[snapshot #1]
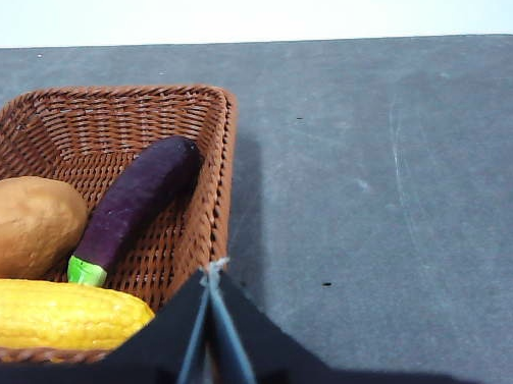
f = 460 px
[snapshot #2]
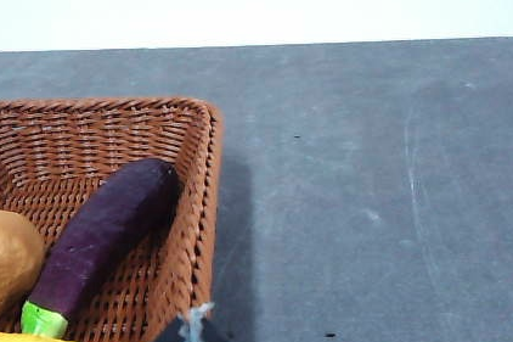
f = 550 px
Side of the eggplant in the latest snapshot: left.
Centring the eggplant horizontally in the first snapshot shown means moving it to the right.
